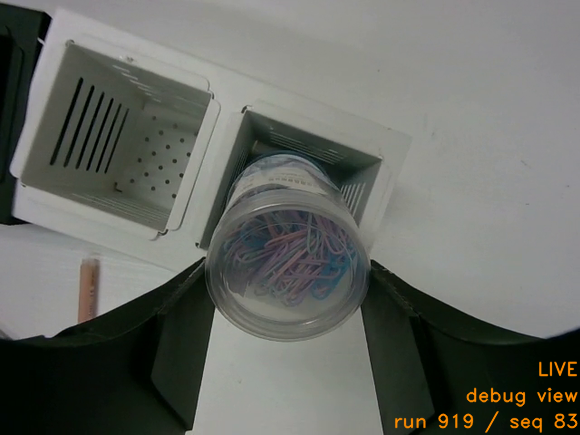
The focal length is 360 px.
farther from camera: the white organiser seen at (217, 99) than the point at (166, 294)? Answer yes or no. yes
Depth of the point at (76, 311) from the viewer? 30.4 centimetres
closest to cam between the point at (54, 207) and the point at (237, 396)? the point at (54, 207)
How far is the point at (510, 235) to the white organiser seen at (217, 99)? 28.7 centimetres
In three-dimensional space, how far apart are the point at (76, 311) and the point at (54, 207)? 16.7 centimetres
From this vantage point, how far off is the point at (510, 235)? 32.0 centimetres
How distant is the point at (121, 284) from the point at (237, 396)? 14.1 centimetres
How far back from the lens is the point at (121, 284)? 30.5 centimetres
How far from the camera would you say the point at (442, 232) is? 31.7 centimetres
